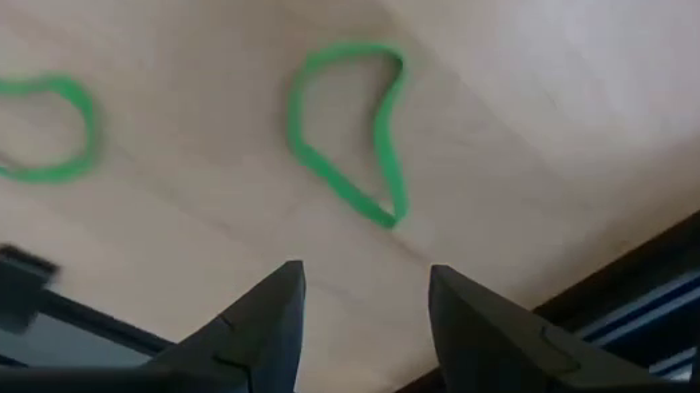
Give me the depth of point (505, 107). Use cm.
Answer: Roughly 15.2 cm.
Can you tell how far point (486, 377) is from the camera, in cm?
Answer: Roughly 7.6 cm from the viewpoint.
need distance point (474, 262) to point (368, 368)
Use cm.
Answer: roughly 9.1 cm
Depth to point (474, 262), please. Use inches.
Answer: Somewhere near 7.7 in.
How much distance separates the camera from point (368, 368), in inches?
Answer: 9.4 in.
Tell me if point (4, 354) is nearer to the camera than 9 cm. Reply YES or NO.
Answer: NO
